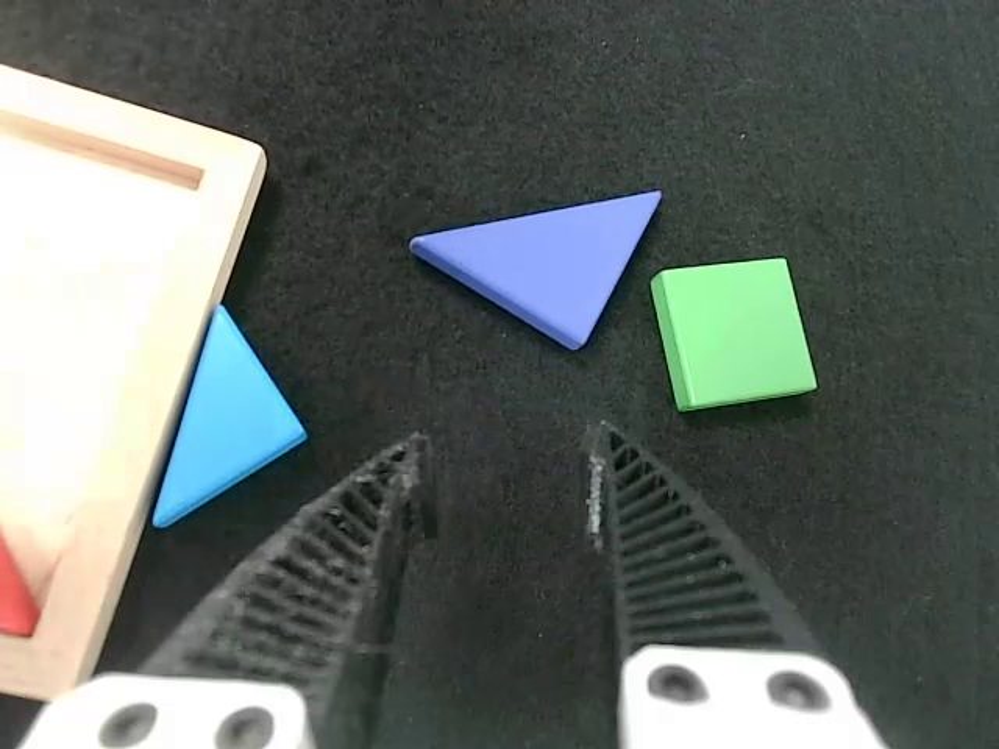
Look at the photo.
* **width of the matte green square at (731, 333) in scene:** 36 mm
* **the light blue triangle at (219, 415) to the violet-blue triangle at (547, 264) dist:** 82 mm
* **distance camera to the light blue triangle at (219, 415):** 149 mm
